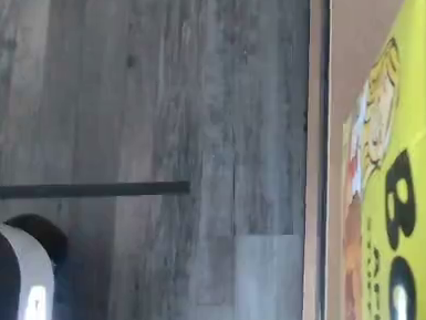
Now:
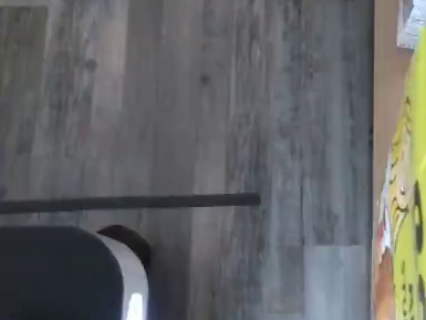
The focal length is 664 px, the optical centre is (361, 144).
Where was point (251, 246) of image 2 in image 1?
[179, 236]
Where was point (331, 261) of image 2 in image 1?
[264, 251]
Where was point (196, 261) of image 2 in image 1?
[120, 252]
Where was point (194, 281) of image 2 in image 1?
[117, 273]
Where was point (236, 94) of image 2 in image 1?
[165, 77]
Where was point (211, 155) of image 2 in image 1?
[138, 141]
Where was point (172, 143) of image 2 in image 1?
[95, 128]
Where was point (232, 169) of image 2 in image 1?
[160, 156]
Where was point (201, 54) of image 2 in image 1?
[128, 35]
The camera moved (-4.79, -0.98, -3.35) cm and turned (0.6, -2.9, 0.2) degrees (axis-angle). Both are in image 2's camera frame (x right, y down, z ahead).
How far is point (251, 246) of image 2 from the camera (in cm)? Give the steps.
Same point in image 1: (179, 236)
Lens distortion: small
Without the rotation = (179, 236) rotated by (-0.6, 2.9, -0.2) degrees = (215, 242)
Parallax in x = 215 − 251 = -36 px
Pixels from centre = 215 − 361 = -146 px
Depth = (focal length × move right − pixels from centre × move ahead) ÷ parallax = (664 × (-4.79) − (-146) × (-3.35)) ÷ (-36) = (-3180.56 − 489.1) ÷ (-36) = -3669.66 ÷ (-36) = 101.9 cm
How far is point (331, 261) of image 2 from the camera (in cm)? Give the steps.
Same point in image 1: (264, 251)
Lens distortion: small
Without the rotation = (264, 251) rotated by (-0.6, 2.9, -0.2) degrees = (298, 258)
Parallax in x = 298 − 331 = -33 px
Pixels from centre = 298 − 361 = -63 px
Depth = (focal length × move right − pixels from centre × move ahead) ÷ parallax = (664 × (-4.79) − (-63) × (-3.35)) ÷ (-33) = (-3180.56 − 211.05) ÷ (-33) = -3391.61 ÷ (-33) = 102.8 cm
